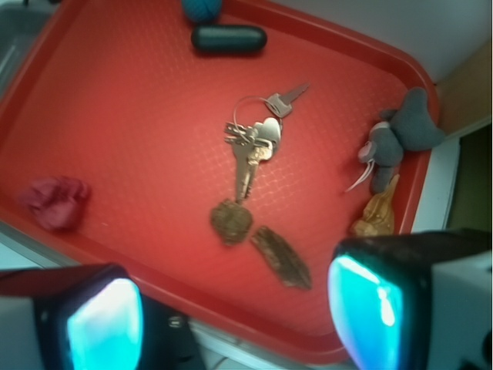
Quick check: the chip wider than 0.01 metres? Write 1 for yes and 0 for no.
1

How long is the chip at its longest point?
0.06 metres

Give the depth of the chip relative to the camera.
0.21 metres

